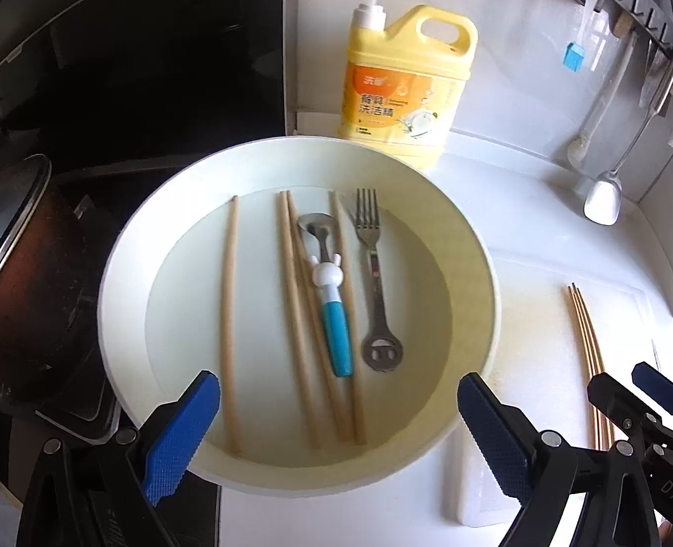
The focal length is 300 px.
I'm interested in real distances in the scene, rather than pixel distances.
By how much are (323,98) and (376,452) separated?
0.412 metres

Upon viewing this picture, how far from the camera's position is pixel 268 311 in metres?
0.225

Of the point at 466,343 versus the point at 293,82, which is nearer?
the point at 466,343

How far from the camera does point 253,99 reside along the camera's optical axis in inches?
11.66

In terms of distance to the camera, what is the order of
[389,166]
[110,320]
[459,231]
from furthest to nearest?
[389,166] → [459,231] → [110,320]

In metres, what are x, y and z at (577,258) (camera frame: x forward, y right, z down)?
(0.319, 0.331, -0.026)

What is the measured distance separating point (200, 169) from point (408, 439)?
26.9 centimetres

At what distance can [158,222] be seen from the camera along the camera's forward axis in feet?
0.744

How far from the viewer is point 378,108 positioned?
0.969 ft

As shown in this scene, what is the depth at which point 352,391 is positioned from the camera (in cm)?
19.4

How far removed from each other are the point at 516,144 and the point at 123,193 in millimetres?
590

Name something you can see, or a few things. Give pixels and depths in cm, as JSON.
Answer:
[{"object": "white basin", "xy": [123, 276], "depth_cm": 19.0}]

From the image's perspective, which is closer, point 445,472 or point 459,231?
point 445,472

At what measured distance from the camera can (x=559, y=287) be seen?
0.274 m

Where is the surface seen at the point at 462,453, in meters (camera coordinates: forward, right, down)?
(0.188, 0.097, 0.138)

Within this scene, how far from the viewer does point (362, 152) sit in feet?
0.870

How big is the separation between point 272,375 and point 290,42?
33.9 cm

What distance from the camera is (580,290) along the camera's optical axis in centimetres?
27.5
